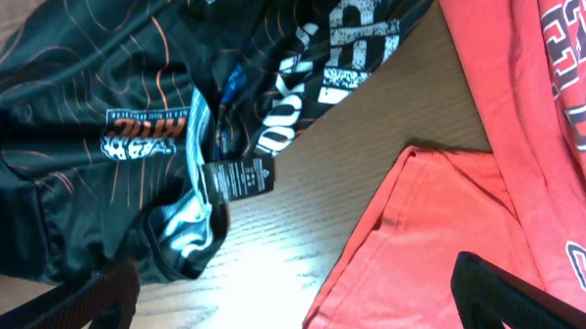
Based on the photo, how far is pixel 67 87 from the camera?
247 mm

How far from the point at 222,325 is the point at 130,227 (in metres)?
0.113

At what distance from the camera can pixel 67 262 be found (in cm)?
26.0

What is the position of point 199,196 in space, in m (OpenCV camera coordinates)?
(-0.069, 0.024, 0.234)

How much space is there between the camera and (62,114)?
250 millimetres

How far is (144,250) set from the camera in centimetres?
25.7

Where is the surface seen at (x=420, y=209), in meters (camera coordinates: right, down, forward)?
(0.100, 0.036, 0.251)

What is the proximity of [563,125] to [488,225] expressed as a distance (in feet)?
0.295

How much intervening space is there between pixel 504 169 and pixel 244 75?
212 millimetres

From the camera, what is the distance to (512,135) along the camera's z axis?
23.9 cm

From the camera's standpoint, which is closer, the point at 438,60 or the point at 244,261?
the point at 438,60

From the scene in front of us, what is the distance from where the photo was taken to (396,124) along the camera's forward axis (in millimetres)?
246

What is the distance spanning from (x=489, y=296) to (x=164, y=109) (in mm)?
236

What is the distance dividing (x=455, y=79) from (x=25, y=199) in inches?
13.94

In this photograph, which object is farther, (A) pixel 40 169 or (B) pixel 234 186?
(A) pixel 40 169

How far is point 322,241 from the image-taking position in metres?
0.259

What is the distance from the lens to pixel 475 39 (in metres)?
0.233

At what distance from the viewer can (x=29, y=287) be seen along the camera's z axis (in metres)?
0.271

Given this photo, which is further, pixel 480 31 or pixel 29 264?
pixel 29 264

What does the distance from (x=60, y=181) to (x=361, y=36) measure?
26.1 cm

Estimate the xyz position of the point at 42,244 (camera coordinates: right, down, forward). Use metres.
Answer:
(-0.204, 0.065, 0.259)
